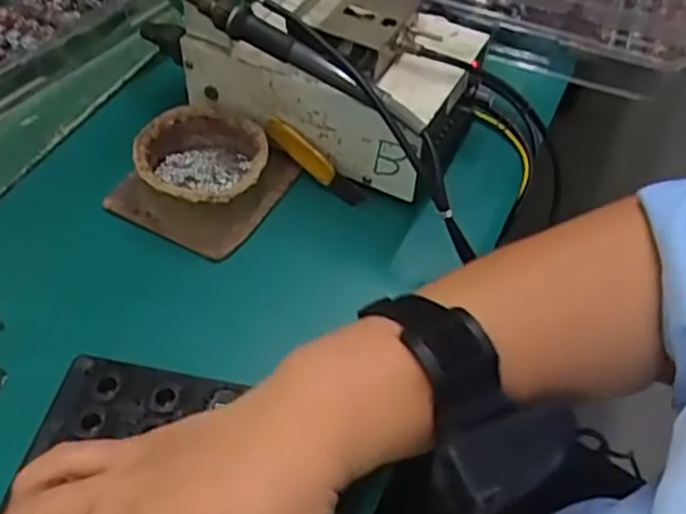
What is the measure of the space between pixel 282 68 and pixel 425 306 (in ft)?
0.653

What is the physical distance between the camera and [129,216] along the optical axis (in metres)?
0.465

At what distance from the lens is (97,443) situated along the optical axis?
31.1 centimetres

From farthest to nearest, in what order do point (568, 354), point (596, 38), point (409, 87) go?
point (596, 38), point (409, 87), point (568, 354)

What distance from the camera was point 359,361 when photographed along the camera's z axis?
0.316 metres

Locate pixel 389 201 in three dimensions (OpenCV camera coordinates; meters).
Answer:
(0.031, -0.037, 0.478)

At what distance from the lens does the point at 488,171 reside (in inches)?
19.65

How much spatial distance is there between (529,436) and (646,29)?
1.270 ft

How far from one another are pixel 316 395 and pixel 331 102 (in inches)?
8.26

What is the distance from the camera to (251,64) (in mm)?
462

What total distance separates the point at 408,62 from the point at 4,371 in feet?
0.994

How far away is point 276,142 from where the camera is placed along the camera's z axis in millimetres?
489

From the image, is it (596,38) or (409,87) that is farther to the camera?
(596,38)

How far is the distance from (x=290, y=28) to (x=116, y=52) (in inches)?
7.89

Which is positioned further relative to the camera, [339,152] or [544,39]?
[544,39]

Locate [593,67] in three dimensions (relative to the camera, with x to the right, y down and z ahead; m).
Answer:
(0.196, -0.148, 0.563)

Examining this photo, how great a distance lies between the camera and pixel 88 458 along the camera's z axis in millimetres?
305

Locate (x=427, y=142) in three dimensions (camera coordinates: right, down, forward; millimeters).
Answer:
(49, -67, 419)

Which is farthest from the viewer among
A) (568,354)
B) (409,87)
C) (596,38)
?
(596,38)

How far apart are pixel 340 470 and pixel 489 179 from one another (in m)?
0.262

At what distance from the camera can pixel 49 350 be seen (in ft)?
1.327

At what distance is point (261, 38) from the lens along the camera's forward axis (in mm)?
437

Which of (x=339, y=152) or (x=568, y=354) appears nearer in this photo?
(x=568, y=354)
